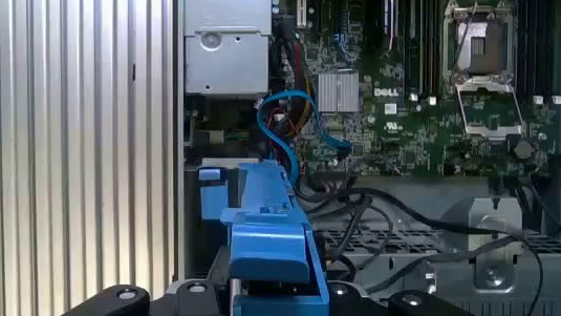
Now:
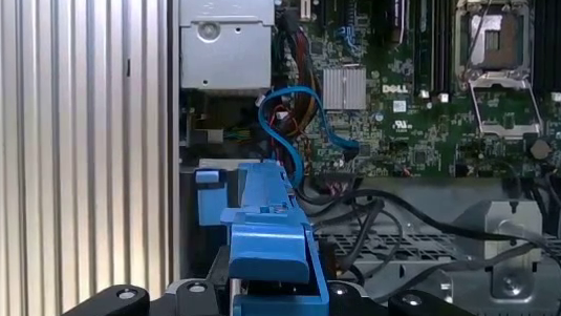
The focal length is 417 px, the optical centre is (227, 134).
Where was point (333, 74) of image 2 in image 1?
[328, 78]
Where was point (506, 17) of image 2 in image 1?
[491, 24]
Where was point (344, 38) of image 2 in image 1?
[338, 44]
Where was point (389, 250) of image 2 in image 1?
[379, 244]
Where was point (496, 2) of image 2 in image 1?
[481, 11]
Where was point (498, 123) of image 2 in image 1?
[484, 124]
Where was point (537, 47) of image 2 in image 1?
[520, 53]
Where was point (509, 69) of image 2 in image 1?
[493, 74]
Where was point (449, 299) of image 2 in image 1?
[433, 288]
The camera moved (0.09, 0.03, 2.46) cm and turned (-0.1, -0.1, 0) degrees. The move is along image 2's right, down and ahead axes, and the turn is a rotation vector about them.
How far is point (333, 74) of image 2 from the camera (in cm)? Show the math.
Same point in image 1: (328, 78)
Lens distortion: small
Corrected for the turn = (328, 78) rotated by (0.1, 0.1, 0) degrees = (329, 77)
Shift in x = 329 − 333 = -4 px, too small to triangulate
Depth ≈ 42.6 cm
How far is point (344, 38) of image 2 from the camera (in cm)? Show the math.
Same point in image 1: (338, 44)
Lens distortion: small
Corrected for the turn = (338, 44) rotated by (0.1, 0.1, 0) degrees = (339, 43)
Shift in x = 339 − 344 = -5 px, too small to triangulate
Depth ≈ 42.9 cm
